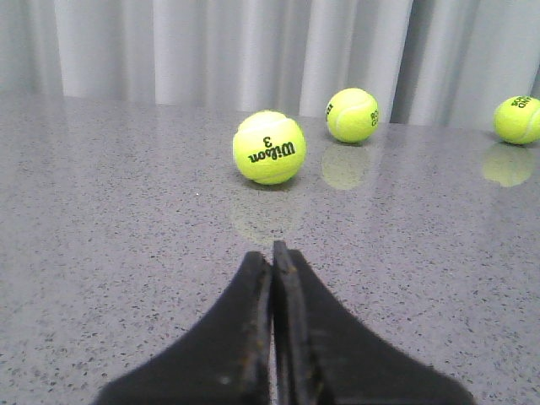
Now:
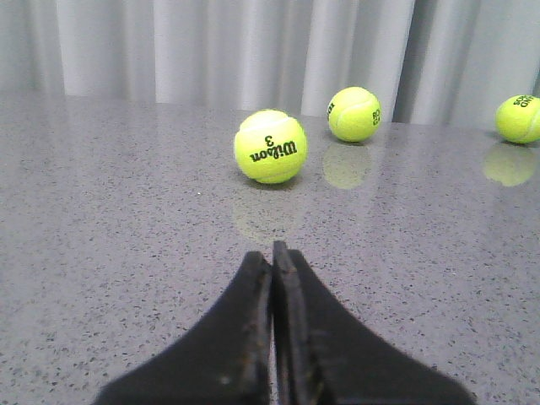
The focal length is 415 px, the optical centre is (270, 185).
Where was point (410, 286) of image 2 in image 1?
[407, 286]
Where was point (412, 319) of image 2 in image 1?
[409, 319]
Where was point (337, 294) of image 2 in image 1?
[335, 294]
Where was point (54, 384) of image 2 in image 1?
[53, 384]
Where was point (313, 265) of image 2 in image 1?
[311, 265]
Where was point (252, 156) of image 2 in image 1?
[251, 157]
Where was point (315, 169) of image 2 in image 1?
[313, 169]
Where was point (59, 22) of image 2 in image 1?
[58, 23]
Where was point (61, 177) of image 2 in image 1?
[60, 178]
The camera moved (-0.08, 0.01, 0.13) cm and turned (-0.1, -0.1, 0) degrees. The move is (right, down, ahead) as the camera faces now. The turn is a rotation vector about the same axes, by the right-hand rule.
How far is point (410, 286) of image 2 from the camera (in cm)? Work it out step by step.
Same point in image 1: (407, 286)
Lens distortion: small
With the camera's turn undone = (407, 286) rotated by (0.1, 0.1, 0) degrees = (408, 285)
Shift in x = 408 - 410 = -2 px, too small to triangulate
Estimated depth: about 25.8 cm
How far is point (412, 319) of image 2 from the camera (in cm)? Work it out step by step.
Same point in image 1: (409, 319)
Lens distortion: small
With the camera's turn undone = (409, 319) rotated by (0.1, 0.1, 0) degrees = (410, 318)
Shift in x = 410 - 412 = -2 px, too small to triangulate
Estimated depth: about 23.1 cm
